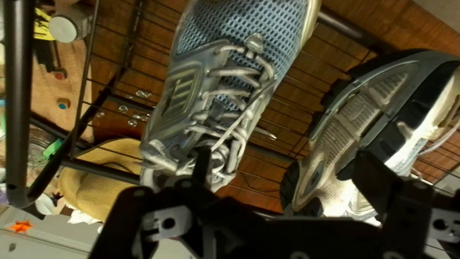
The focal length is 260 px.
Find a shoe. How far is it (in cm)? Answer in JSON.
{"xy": [392, 108], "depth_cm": 22.2}
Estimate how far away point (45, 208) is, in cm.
68.8
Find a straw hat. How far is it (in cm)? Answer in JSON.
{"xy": [90, 191], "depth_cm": 67.2}
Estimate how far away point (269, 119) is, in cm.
68.1
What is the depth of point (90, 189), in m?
0.67
